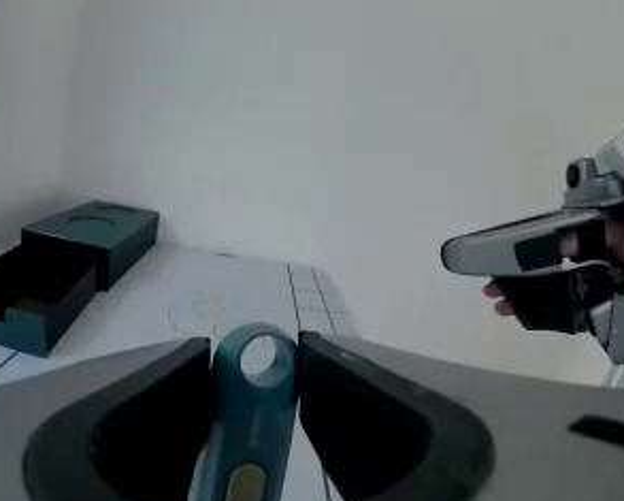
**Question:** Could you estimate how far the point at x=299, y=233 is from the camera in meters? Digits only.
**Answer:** 0.658

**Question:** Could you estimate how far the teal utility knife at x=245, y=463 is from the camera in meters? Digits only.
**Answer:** 0.105

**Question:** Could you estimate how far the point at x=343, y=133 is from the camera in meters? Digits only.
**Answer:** 0.616

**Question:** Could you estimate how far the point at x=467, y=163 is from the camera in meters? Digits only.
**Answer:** 0.684

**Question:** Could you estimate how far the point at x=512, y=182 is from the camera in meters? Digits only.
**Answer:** 0.721

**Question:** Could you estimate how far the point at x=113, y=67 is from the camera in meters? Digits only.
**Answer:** 0.489

